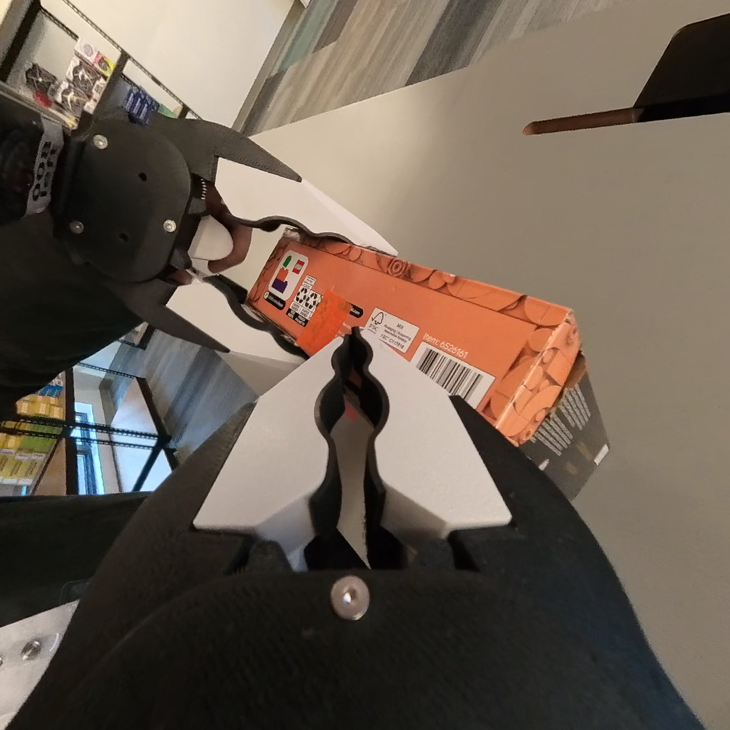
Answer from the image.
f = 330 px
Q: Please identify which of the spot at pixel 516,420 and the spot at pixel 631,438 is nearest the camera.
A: The spot at pixel 516,420
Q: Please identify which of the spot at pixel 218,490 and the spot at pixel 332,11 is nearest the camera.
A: The spot at pixel 218,490
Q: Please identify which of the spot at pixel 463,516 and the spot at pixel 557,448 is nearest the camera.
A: The spot at pixel 463,516
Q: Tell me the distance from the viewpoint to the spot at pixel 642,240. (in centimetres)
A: 32.7cm
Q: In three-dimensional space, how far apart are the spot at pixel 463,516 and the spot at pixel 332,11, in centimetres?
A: 482.1cm
